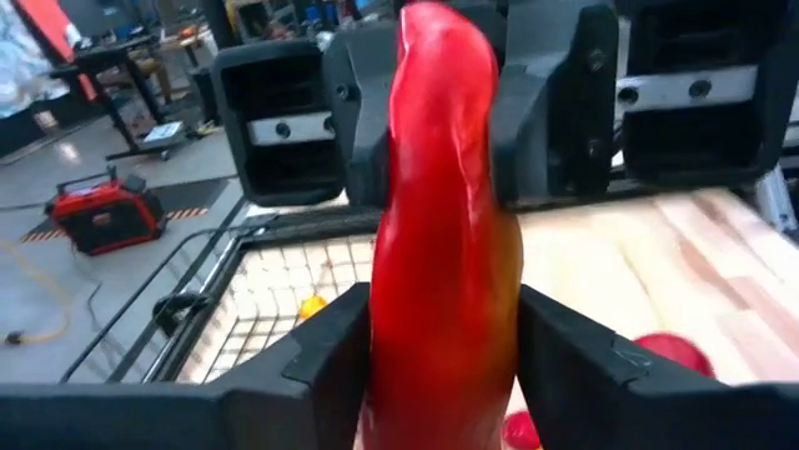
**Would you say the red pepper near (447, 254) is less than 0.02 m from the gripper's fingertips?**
Nope.

